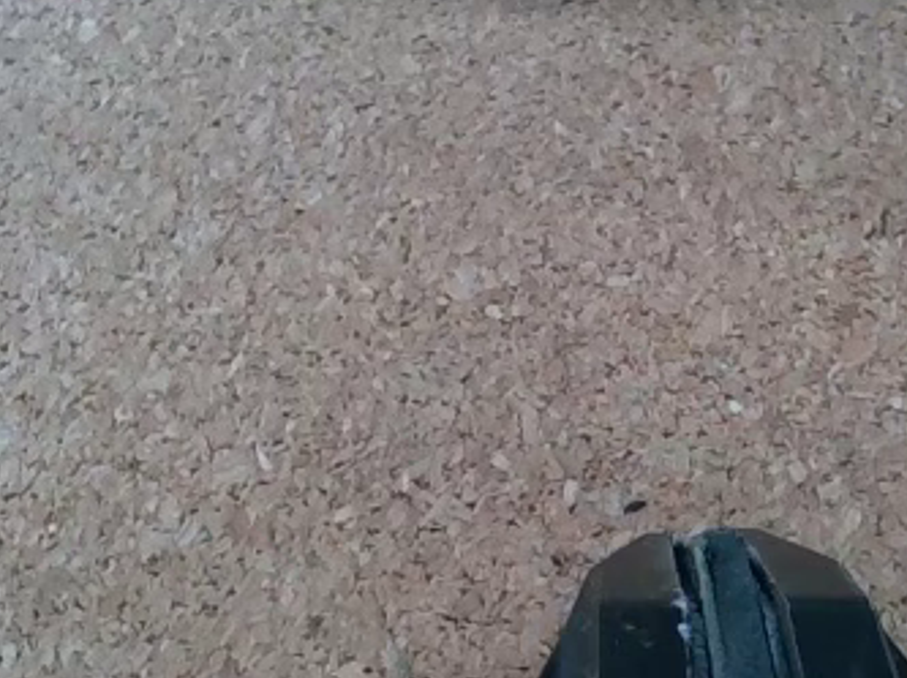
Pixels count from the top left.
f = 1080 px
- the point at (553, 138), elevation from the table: 0.0in
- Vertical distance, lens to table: 4.0in
